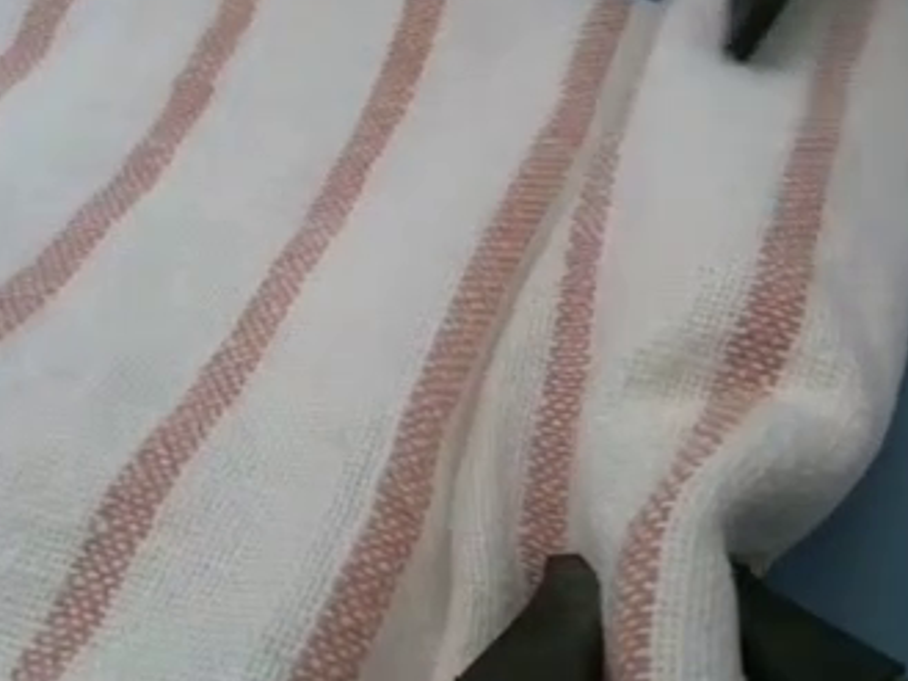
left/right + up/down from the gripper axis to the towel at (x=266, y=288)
Left: 5.5 centimeters and up: 3.4 centimeters.

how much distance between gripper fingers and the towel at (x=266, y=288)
7.5 centimeters.

